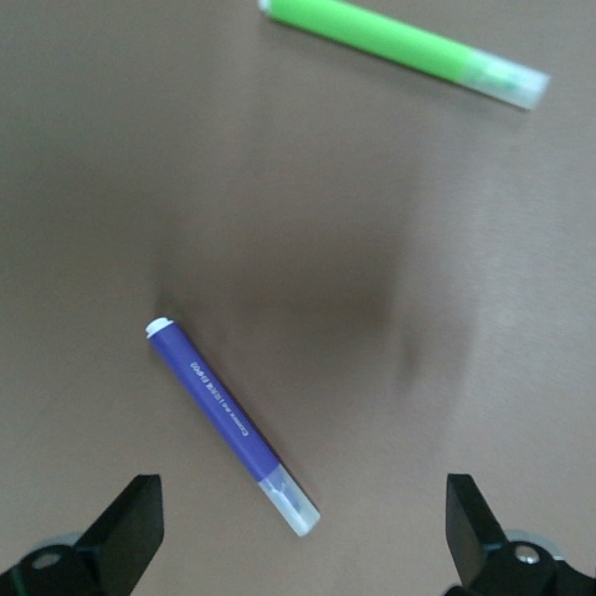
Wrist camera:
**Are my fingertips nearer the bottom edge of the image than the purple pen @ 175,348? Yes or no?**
Yes

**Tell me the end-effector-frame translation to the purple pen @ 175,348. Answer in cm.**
Left by 7.0 cm, then up by 3.3 cm, then forward by 7.9 cm

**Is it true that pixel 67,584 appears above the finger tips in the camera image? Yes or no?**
No

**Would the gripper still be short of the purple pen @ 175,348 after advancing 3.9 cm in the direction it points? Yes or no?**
Yes

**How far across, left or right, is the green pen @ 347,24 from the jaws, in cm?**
Right by 1.5 cm

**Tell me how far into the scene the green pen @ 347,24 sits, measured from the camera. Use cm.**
About 21.2 cm

